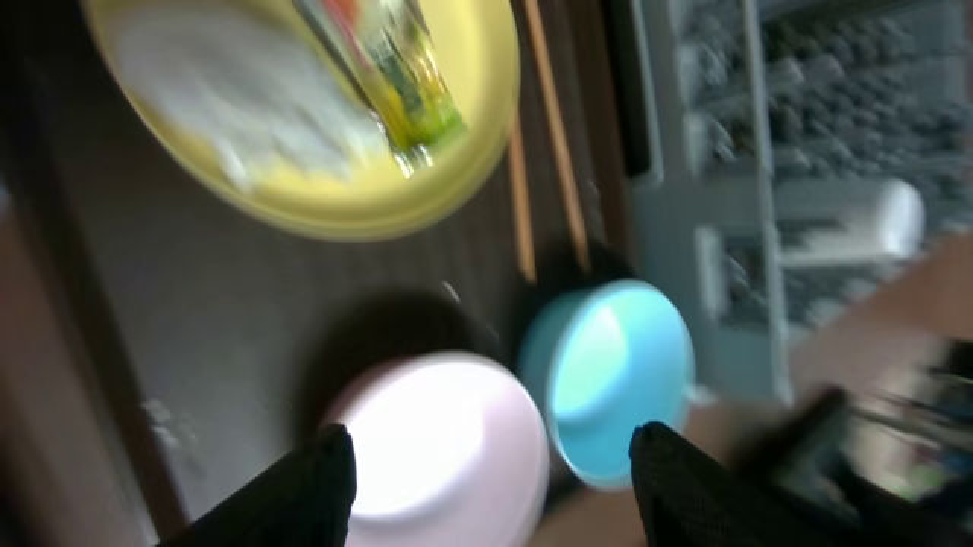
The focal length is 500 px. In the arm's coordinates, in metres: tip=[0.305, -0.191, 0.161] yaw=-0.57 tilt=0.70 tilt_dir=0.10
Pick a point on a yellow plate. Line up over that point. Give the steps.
Yellow plate: pixel (380, 205)
Where the gripper would land: (292, 330)
Gap right in the image ≈ 0.042 m
Gap up in the image ≈ 0.060 m
Image right, in the arm's axes = (cos(yaw), sin(yaw)) = (cos(-0.57), sin(-0.57)) = (0.842, -0.540)
Image up, in the arm's axes = (-sin(yaw), cos(yaw)) = (0.540, 0.842)
Move = gap right · image right + gap up · image up = 0.042 · (0.842, -0.540) + 0.060 · (0.540, 0.842) = (0.068, 0.028) m
Goal = tip + move = (0.305, -0.191) + (0.068, 0.028) = (0.373, -0.163) m
Distance to move = √(0.068² + 0.028²) = 0.074 m
Lined up before the move (within 0.02 m)? 0.074 ≥ 0.02, so no
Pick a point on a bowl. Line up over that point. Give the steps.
Bowl: pixel (605, 350)
Where the gripper would land: (292, 330)
Gap right in the image ≈ 0.203 m
Gap up in the image ≈ -0.030 m
Image right, in the arm's axes = (cos(yaw), sin(yaw)) = (cos(-0.57), sin(-0.57)) = (0.842, -0.540)
Image up, in the arm's axes = (-sin(yaw), cos(yaw)) = (0.540, 0.842)
Move = gap right · image right + gap up · image up = 0.203 · (0.842, -0.540) + (-0.030) · (0.540, 0.842) = (0.155, -0.135) m
Goal = tip + move = (0.305, -0.191) + (0.155, -0.135) = (0.460, -0.326) m
Distance to move = √(0.155² + (-0.135)²) = 0.206 m
Lined up before the move (within 0.02 m)? 0.206 ≥ 0.02, so no
